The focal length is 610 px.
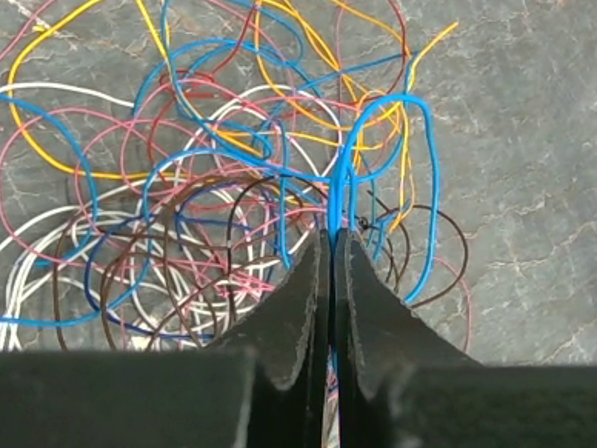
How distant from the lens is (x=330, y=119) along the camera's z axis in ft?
1.225

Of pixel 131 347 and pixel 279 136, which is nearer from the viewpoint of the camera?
pixel 131 347

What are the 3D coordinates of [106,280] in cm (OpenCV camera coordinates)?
(-8.7, 2.6, 28.7)

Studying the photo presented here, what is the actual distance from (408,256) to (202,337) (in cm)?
14.4

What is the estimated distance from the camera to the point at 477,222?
1.400 ft

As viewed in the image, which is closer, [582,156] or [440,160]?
[440,160]

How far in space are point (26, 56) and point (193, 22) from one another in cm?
9.0

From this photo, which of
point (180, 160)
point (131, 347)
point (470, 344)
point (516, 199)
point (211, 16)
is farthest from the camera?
point (516, 199)

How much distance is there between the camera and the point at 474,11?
18.10 inches

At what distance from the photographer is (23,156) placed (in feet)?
0.926

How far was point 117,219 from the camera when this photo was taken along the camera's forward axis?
0.296 metres

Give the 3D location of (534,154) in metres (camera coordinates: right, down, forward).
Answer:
(0.191, -0.056, 0.471)

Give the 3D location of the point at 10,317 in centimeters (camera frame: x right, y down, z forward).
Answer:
(-12.1, 3.9, 26.6)

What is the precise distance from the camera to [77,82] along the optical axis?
29.8cm

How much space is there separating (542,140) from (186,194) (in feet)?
1.024

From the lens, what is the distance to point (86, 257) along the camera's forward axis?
28.7 cm

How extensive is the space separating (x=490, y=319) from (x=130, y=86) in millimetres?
281

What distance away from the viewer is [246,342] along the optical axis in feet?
0.276

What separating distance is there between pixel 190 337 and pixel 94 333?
4.4 cm

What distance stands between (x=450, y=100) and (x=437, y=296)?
144 millimetres

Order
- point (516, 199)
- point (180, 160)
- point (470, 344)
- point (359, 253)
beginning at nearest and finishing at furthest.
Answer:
point (359, 253) → point (180, 160) → point (470, 344) → point (516, 199)

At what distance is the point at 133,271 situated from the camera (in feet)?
0.968

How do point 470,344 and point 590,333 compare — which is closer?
point 470,344
